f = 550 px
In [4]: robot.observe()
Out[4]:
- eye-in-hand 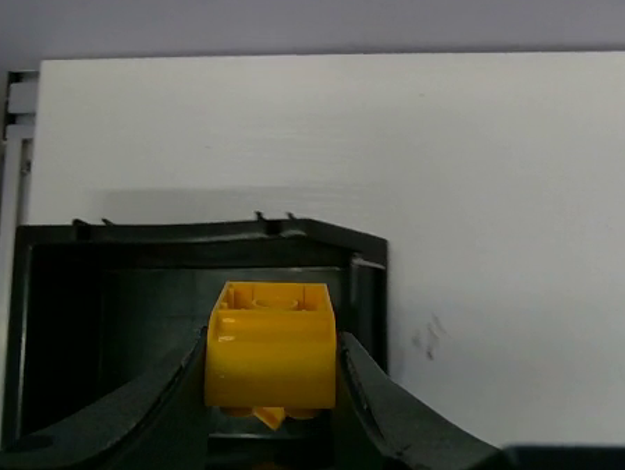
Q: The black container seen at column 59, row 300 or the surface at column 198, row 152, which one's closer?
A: the black container seen at column 59, row 300
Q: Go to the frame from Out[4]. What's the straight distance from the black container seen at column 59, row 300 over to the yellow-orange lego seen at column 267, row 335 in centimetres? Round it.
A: 19 cm
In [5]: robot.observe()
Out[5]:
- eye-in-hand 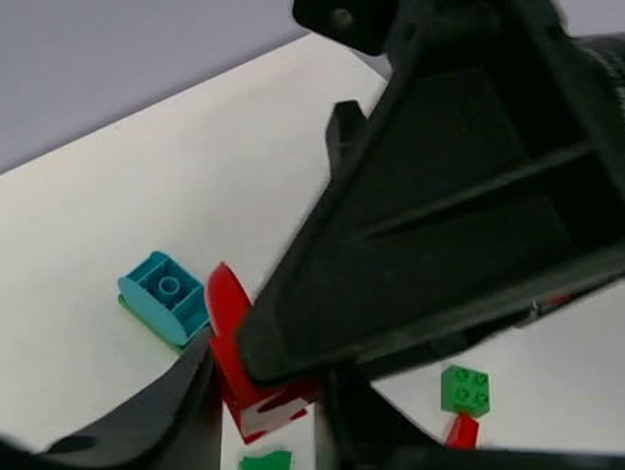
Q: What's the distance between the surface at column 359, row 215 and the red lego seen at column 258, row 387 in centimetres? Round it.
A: 4 cm
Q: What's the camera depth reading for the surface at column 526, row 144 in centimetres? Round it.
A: 12 cm
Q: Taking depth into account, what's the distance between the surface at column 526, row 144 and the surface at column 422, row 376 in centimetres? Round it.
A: 34 cm
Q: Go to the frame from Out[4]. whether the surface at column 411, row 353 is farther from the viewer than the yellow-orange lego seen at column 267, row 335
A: yes
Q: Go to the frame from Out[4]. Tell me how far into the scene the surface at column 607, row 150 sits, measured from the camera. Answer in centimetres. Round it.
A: 33 cm
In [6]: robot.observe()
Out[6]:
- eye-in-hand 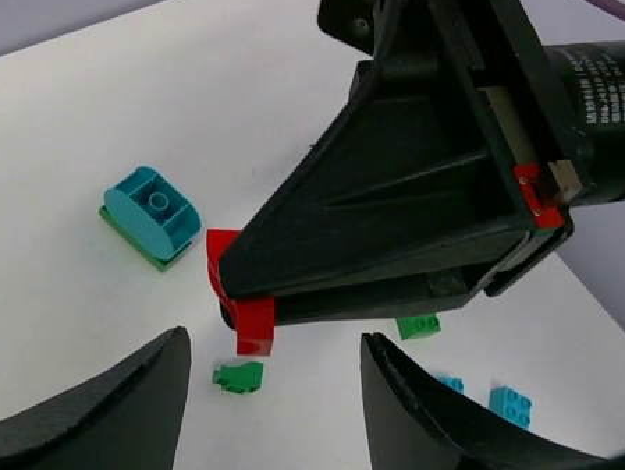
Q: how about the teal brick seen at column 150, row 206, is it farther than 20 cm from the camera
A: yes
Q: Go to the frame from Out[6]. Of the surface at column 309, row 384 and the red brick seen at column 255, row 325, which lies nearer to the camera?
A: the red brick seen at column 255, row 325
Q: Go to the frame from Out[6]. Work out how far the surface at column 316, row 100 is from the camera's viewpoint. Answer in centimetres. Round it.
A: 56 cm
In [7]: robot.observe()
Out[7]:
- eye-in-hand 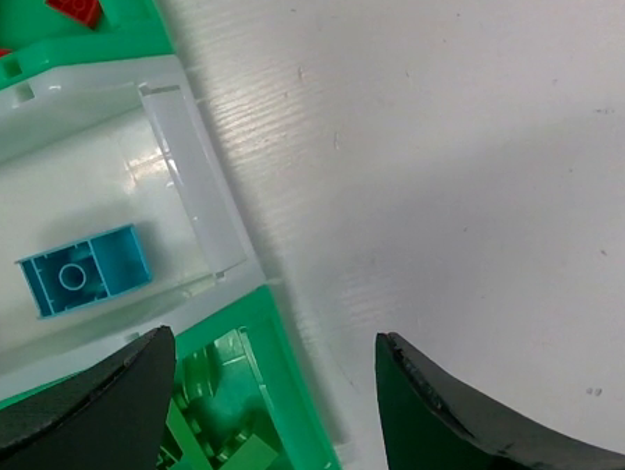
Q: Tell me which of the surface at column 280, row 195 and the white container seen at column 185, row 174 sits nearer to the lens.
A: the white container seen at column 185, row 174
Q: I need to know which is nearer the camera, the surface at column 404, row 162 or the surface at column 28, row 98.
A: the surface at column 28, row 98
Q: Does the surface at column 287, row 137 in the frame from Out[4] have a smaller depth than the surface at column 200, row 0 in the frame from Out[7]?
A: no
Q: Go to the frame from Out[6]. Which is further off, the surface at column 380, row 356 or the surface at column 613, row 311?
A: the surface at column 613, row 311
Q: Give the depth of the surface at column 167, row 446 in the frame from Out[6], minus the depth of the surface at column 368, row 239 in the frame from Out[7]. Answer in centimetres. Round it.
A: -18 cm
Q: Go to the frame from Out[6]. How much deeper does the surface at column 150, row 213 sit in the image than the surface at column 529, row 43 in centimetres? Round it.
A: 21 cm
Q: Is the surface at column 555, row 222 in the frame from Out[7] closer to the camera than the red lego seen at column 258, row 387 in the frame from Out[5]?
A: no
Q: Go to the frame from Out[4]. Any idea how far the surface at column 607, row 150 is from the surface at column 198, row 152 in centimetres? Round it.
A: 24 cm
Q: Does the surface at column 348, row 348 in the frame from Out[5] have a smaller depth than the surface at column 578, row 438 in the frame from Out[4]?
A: yes
